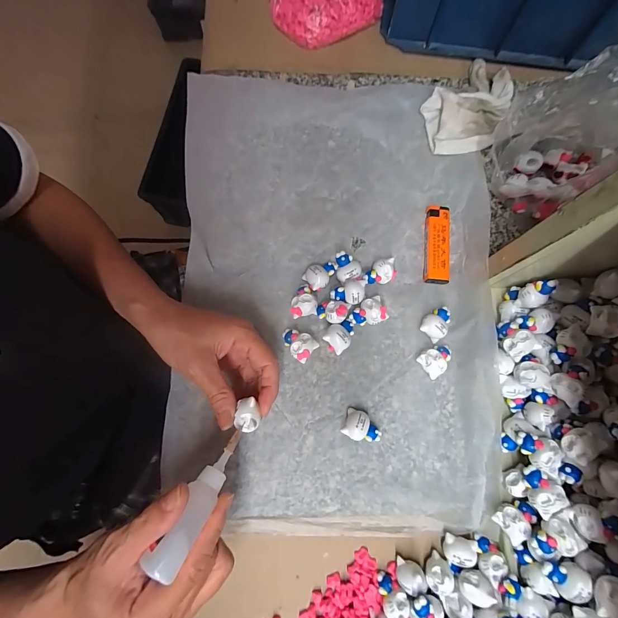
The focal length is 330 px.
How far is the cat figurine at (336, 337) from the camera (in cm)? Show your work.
Edges: (328, 348), (352, 324)
Real span ≈ 3.3 cm
Apparent span = √((352 − 328)² + (348 − 324)²) = 34 px
Distance from the camera = focal length × real span / apparent span = 330 × 3.3 / 34 = 32.0 cm
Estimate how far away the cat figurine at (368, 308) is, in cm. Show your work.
Edges: (348, 317), (388, 317)
Real span ≈ 4.0 cm
Apparent span = 388 − 348 = 40 px
Distance from the camera = focal length × real span / apparent span = 330 × 4.0 / 40 = 33.0 cm
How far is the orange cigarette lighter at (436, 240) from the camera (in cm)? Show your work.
Edges: (437, 206), (436, 283)
Real span ≈ 8.0 cm
Apparent span = √((437 − 436)² + (283 − 206)²) = 77 px
Distance from the camera = focal length × real span / apparent span = 330 × 8.0 / 77 = 34.3 cm
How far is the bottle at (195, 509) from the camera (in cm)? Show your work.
Edges: (237, 430), (152, 580)
Real span ≈ 11.4 cm
Apparent span = √((237 − 152)² + (580 − 430)²) = 172 px
Distance from the camera = focal length × real span / apparent span = 330 × 11.4 / 172 = 21.9 cm
